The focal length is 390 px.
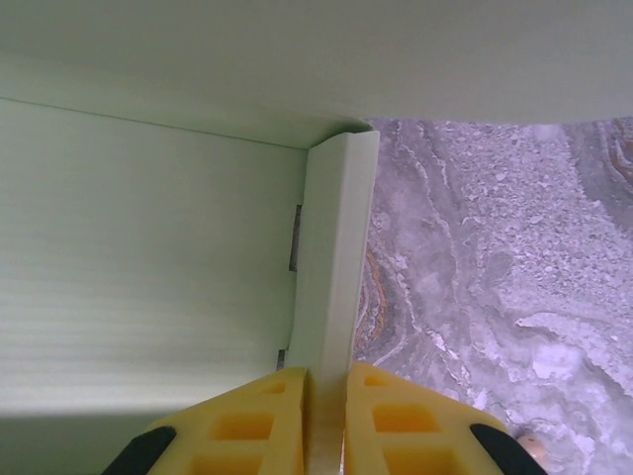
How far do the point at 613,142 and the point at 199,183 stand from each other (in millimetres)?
157

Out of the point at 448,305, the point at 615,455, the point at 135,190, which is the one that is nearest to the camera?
the point at 135,190

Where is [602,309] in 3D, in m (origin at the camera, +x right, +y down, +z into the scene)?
(0.117, 0.029, 0.158)

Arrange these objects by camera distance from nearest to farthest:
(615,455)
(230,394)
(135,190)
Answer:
(230,394) < (135,190) < (615,455)

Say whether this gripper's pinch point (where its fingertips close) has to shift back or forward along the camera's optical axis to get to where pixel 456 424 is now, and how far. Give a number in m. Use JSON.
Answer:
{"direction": "back", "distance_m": 0.030}

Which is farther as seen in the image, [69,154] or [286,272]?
[286,272]

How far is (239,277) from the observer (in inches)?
4.30

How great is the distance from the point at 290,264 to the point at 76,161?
0.198ft

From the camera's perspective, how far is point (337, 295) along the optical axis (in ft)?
0.260

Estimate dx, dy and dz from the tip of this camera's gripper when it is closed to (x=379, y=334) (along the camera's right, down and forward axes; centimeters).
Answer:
(2.0, -0.3, 3.8)

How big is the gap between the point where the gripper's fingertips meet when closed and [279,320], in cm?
2.6

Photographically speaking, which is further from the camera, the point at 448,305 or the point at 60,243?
the point at 448,305

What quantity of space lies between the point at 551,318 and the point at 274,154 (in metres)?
0.125

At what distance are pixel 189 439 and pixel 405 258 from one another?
0.089 m

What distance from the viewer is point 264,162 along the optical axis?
107 mm

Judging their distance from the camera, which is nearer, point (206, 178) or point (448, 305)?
point (206, 178)

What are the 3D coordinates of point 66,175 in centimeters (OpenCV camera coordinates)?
(-6.1, -1.5, 9.3)

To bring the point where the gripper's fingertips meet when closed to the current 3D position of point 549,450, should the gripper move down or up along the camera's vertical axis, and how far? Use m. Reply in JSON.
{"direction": "down", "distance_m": 0.052}

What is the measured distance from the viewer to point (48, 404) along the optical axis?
0.097 m

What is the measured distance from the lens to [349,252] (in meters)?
0.079

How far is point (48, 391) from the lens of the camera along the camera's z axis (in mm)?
97

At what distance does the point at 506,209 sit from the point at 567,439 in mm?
103

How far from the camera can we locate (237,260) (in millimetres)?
109

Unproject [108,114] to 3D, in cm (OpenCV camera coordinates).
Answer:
(-5.1, -3.0, 9.3)

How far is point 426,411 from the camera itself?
0.231ft

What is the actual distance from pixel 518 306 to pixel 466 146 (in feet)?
0.210

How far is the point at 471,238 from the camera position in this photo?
0.137 meters
